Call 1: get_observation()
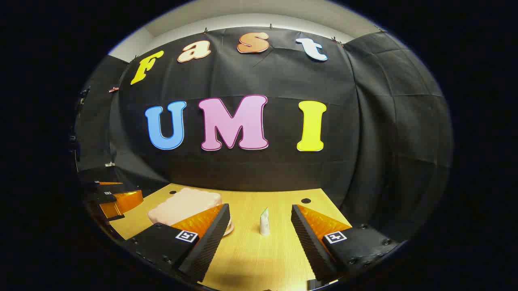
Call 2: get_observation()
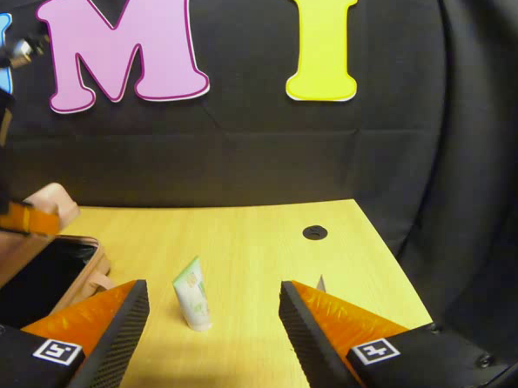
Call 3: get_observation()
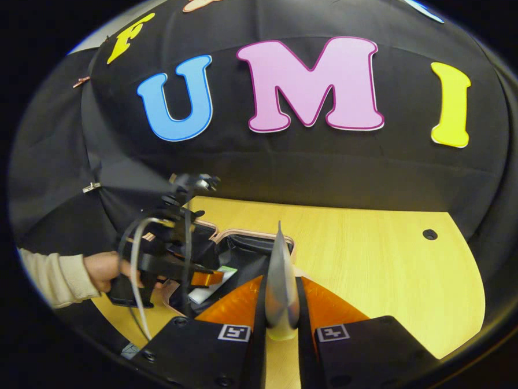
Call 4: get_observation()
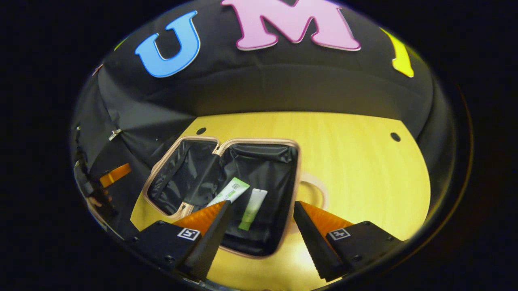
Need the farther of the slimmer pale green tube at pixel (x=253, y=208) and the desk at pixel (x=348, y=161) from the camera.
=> The desk, I'd say.
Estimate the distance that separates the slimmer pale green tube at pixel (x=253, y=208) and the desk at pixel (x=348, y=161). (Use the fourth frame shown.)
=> 30.8 centimetres or so.
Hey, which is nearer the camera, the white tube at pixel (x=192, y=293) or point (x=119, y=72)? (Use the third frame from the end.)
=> the white tube at pixel (x=192, y=293)
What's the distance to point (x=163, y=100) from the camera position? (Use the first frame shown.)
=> It's 57.6 centimetres away.
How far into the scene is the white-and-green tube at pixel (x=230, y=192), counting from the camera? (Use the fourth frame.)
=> Somewhere near 30.0 centimetres.
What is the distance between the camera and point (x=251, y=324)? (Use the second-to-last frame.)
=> Close to 7.0 centimetres.
